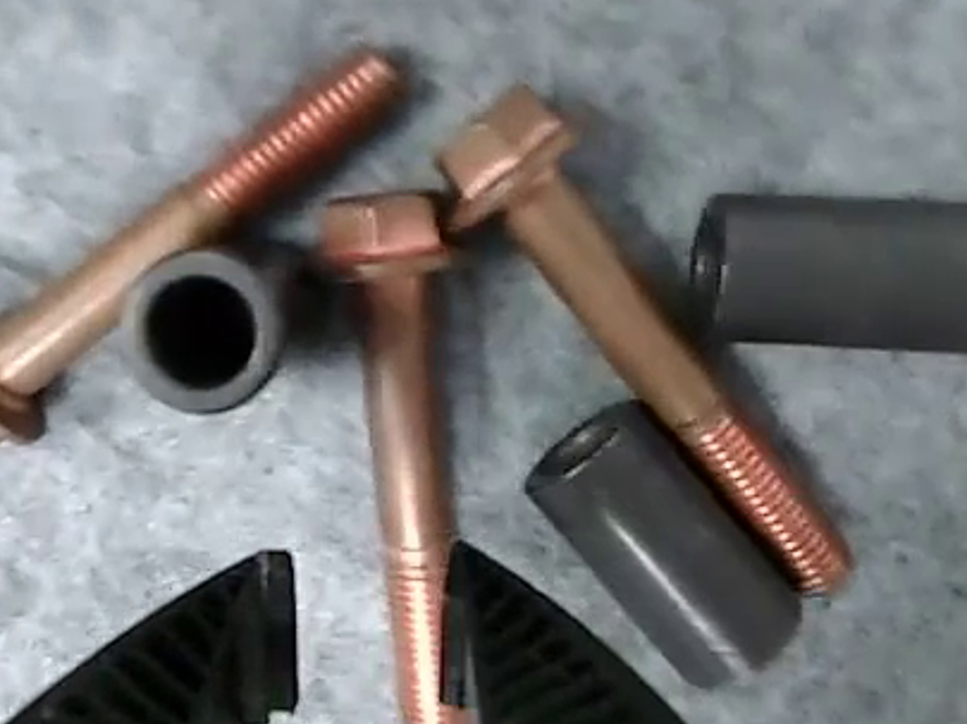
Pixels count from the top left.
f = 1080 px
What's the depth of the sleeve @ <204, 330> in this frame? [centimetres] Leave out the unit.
14.1
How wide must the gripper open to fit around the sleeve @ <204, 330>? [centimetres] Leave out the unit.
1.9
